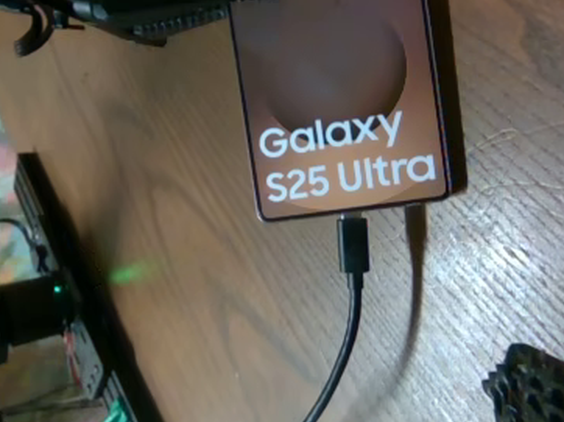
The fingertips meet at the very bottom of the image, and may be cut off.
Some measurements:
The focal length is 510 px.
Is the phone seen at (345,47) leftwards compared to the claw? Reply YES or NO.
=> NO.
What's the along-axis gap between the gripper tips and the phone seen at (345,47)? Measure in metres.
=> 0.139
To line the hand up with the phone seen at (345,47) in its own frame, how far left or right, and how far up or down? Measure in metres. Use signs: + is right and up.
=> (0.047, 0.050)
